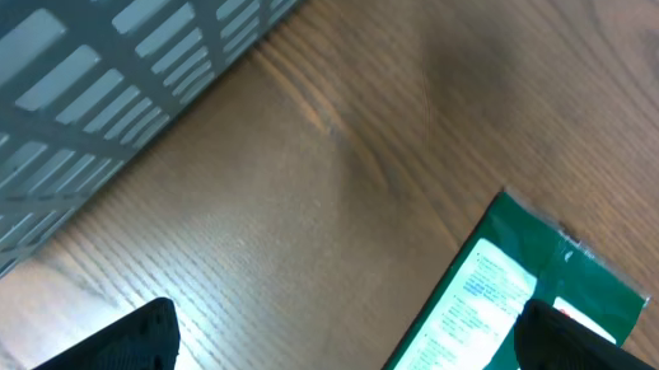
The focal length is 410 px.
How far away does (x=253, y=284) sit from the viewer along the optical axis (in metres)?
0.287

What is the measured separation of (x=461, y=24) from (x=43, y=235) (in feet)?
1.040

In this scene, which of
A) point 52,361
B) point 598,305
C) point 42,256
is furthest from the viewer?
point 598,305

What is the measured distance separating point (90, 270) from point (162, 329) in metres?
0.222

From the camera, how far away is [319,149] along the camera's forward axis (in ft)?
0.983

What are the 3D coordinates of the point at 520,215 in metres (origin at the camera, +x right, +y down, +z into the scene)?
(0.144, 0.023, 0.306)

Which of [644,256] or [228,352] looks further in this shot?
[644,256]

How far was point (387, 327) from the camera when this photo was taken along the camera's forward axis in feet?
0.961

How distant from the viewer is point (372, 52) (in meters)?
0.311

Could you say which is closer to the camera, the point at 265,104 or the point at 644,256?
the point at 265,104

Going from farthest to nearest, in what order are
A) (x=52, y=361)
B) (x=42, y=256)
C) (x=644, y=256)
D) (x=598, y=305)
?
(x=644, y=256) → (x=598, y=305) → (x=42, y=256) → (x=52, y=361)

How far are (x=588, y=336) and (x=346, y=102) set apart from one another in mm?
251

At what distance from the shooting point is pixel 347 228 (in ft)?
0.973

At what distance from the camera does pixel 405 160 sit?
306 millimetres

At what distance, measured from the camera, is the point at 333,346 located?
0.288 m

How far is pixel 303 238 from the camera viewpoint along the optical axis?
293 mm

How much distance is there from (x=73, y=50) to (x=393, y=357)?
0.260 m

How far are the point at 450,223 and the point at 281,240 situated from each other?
4.91 inches

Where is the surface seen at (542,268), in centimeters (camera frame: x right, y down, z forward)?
(15.7, 6.2, 29.8)

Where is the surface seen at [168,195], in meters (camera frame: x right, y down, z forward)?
(-0.110, 0.007, 0.286)

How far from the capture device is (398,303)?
295 mm

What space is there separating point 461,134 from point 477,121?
17mm

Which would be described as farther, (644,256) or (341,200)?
(644,256)
